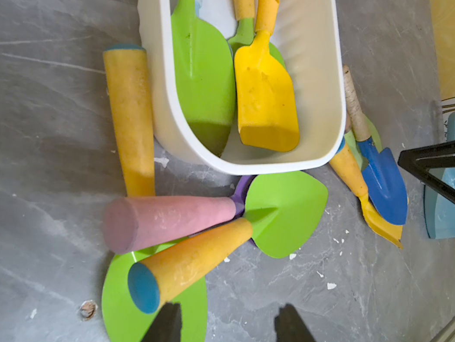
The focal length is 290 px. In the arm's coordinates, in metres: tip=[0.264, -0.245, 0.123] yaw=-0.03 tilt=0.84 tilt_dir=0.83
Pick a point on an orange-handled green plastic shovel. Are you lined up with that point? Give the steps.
Orange-handled green plastic shovel: at (191, 259)
Spot straight below the gripper: (144, 276)
Offset right in the picture ≈ 0.029 m
Offset up in the picture ≈ 0.004 m
Picture right, in the arm's axes = (cos(yaw), sin(yaw)) = (cos(-0.03), sin(-0.03)) = (1.000, -0.030)
Picture up, in the arm's axes = (-sin(yaw), cos(yaw)) = (0.030, 1.000)
Move = offset right * picture right + offset up * picture up = 0.029 * (1.000, -0.030) + 0.004 * (0.030, 1.000) = (0.029, 0.003) m
Target = tip + move = (0.264, -0.245) + (0.029, 0.003) = (0.293, -0.242) m
Distance to move = sqrt(0.029^2 + 0.003^2) = 0.029 m
Lined up (within 0.02 m)? 0.029 >= 0.02, so no
